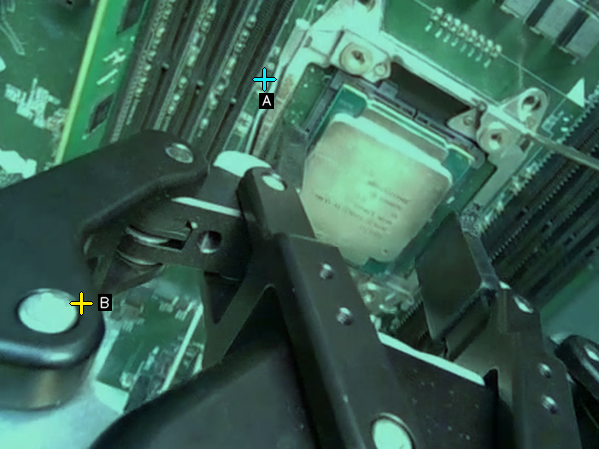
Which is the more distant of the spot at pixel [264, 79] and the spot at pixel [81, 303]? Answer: spot at pixel [264, 79]
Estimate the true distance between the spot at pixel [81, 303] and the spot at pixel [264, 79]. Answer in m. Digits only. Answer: 0.097
